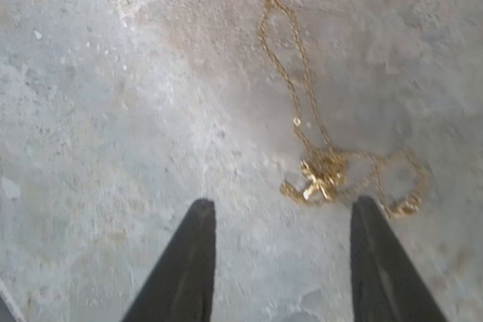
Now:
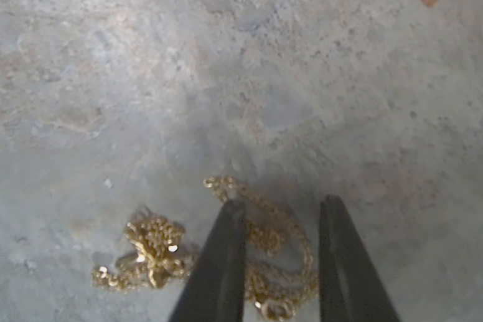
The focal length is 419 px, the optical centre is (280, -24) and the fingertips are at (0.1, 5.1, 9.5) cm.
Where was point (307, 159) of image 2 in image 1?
[447, 133]
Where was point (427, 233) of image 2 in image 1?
out of view
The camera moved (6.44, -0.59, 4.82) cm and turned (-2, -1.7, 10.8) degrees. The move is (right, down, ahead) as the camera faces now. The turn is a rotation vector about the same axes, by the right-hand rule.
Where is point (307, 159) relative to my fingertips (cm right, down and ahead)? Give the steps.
Match in image 1: (447, 133)
Lens distortion: small
With the camera's turn undone = (447, 133) rotated by (2, 1.7, -10.8) degrees = (485, 83)
Shift in x = 485 - 307 = 178 px
Pixels from centre = 485 - 280 = 205 px
Depth = (focal length × move right - pixels from centre × move ahead) / shift = (419 × 6.44 - 205 × 4.82) / 178 = (2698.36 - 988.1) / 178 = 1710.26 / 178 = 9.6 cm
Right of the camera ≈ 0.6 cm
Down from the camera ≈ 3.9 cm
From the fingertips = (right, down, depth) - fingertips = (0.6, 3.9, 9.6) - (0.1, 5.1, 9.5) = (0.5, -1.2, 0.1) cm
Between the fingers? maybe
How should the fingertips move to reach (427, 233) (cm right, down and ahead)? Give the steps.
Match in image 1: out of view, so can't triangulate
Depth by eye ≈ 9.7 cm
Right of the camera ≈ 3.4 cm
Down from the camera ≈ 5.5 cm
From the fingertips = (right, down, depth) - fingertips = (3.4, 5.5, 9.7) - (0.1, 5.1, 9.5) = (3.3, 0.4, 0.2) cm
Between the fingers? maybe
